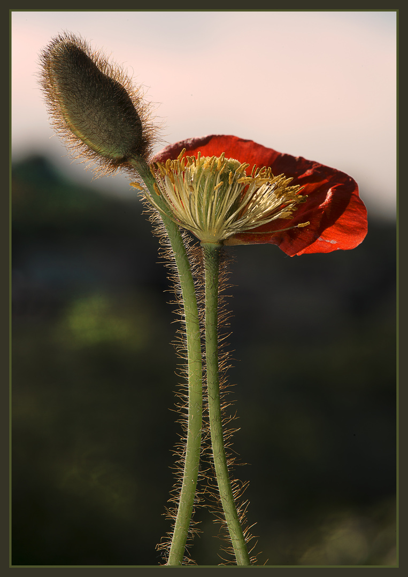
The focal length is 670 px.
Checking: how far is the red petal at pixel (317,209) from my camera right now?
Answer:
0.107 m from the camera.
